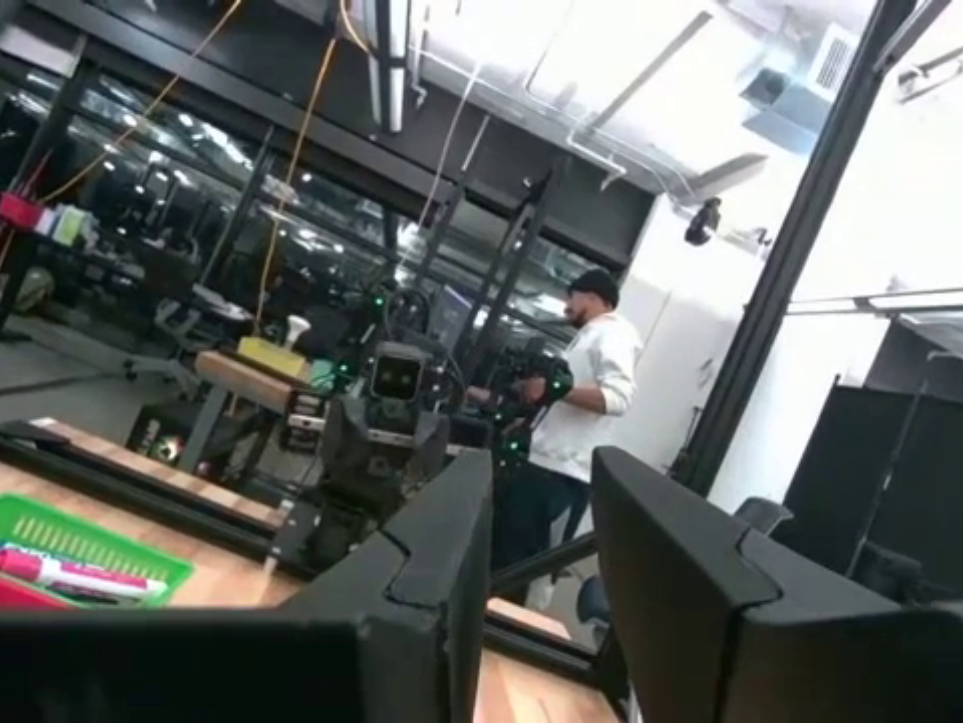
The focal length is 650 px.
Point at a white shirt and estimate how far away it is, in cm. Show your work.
Position in the image: (600, 354)
Opposite edges: (561, 472), (620, 318)
Apparent size = √((620 − 561)² + (472 − 318)²) = 165 px
True size ≈ 60.7 cm
Depth = focal length × true size / apparent size = 650 × 60.7 / 165 = 239.1 cm
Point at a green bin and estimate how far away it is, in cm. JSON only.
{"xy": [13, 519], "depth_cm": 48.5}
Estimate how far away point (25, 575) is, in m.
0.403
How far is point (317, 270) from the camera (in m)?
4.543
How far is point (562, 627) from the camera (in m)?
0.904
